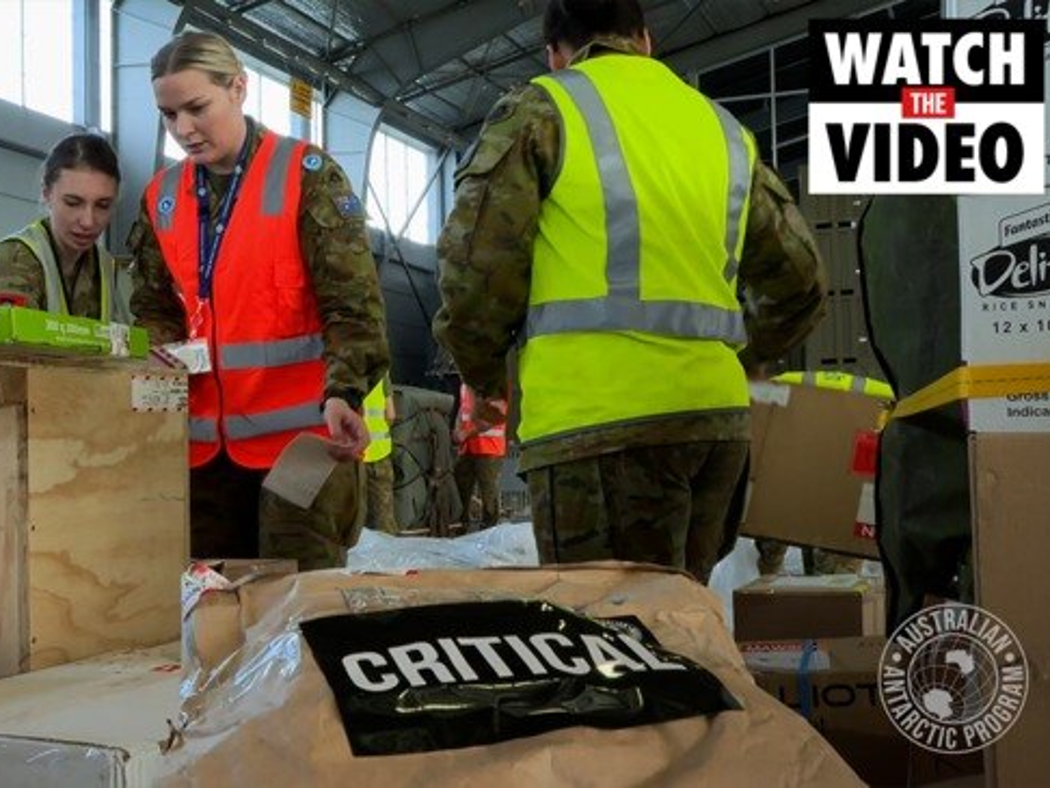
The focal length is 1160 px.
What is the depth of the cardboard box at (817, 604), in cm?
257.2
